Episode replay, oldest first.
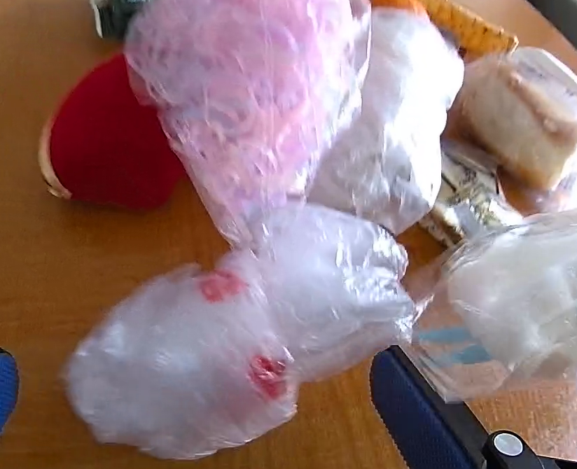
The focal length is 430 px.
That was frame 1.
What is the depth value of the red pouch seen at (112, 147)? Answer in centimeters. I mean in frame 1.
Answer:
About 14.3cm
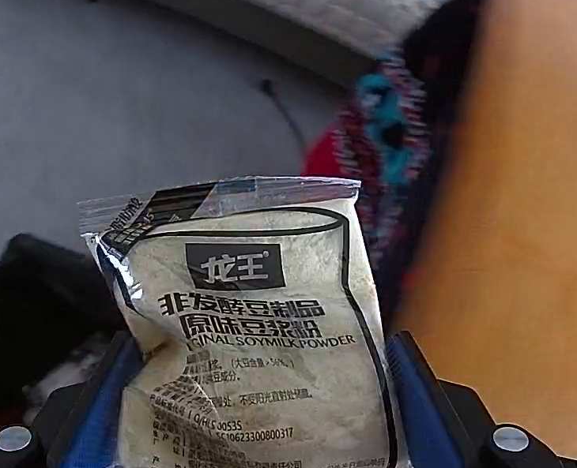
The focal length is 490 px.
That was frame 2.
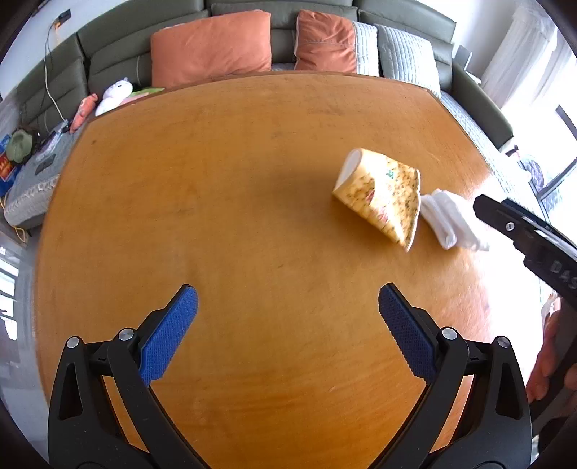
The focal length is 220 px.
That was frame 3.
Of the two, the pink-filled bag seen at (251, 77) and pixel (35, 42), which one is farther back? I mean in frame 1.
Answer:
Pixel (35, 42)
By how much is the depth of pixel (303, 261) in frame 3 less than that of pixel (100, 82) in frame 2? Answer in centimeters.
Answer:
86.2cm
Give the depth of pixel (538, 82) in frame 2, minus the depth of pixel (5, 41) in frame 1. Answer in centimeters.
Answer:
6.8cm
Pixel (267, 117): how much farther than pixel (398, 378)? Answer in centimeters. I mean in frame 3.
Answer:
About 11.7cm
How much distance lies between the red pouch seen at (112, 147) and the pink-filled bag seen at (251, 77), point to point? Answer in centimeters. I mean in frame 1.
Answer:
About 5.7cm
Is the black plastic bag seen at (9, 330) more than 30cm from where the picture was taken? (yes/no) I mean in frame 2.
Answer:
Yes
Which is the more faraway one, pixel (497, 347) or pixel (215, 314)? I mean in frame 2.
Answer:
Pixel (497, 347)
